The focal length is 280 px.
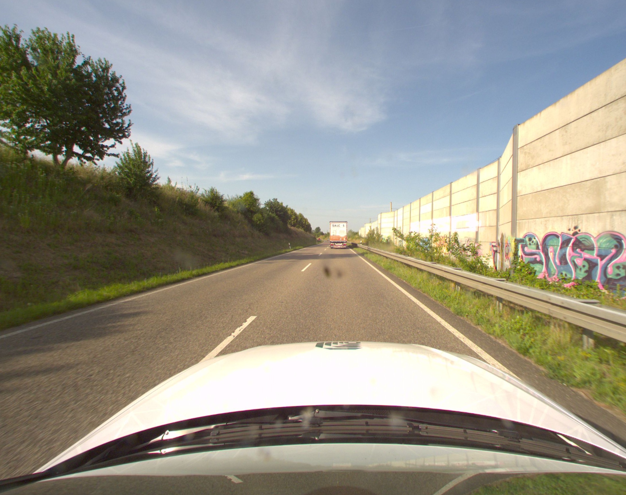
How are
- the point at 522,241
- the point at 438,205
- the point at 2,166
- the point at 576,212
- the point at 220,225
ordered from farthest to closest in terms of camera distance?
1. the point at 220,225
2. the point at 438,205
3. the point at 2,166
4. the point at 522,241
5. the point at 576,212

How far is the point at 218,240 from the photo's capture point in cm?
2544

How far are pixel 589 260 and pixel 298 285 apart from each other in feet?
29.1

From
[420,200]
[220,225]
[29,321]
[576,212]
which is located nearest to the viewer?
[29,321]

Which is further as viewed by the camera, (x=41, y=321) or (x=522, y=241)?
(x=522, y=241)

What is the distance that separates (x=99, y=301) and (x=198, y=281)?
354cm

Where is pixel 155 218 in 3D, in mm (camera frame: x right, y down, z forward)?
(-10323, -1927, 19066)

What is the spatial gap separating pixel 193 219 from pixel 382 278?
21465 mm

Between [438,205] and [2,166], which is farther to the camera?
[438,205]

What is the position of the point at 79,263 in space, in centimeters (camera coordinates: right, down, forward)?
(-844, 54, 1081)

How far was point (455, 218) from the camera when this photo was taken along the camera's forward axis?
22248 millimetres

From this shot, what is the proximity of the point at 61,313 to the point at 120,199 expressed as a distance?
13349 millimetres

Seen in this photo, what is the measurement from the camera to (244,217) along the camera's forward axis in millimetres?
42928

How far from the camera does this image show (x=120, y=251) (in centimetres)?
1340

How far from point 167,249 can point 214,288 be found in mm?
9886

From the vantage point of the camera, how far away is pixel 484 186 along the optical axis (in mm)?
17426

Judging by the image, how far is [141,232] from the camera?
16.7m

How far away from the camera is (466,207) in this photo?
2004 cm

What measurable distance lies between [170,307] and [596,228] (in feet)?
38.1

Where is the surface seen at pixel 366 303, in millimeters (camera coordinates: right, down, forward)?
(1282, 1287, 6436)

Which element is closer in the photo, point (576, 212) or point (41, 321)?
point (41, 321)

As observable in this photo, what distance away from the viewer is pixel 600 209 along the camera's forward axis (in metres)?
7.25

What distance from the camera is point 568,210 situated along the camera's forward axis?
8355mm
